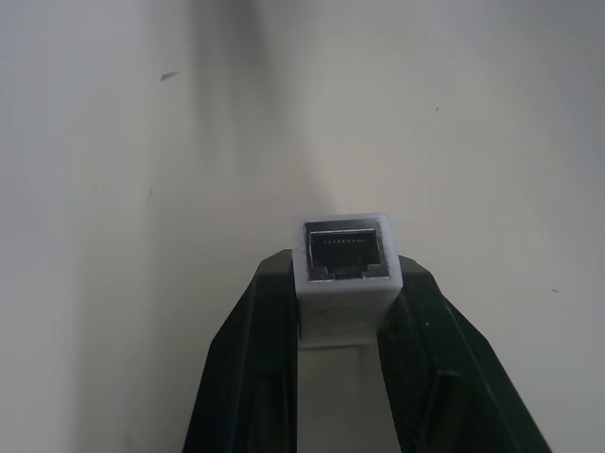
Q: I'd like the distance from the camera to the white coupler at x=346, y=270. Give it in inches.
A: Roughly 2.8 in.
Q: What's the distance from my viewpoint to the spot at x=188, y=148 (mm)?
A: Roughly 130 mm.
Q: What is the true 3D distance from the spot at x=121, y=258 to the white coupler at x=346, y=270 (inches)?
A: Roughly 3.0 in.
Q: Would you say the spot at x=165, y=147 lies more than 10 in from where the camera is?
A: No.
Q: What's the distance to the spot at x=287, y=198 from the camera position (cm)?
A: Roughly 12.1 cm.
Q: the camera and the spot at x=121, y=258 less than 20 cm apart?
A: Yes.
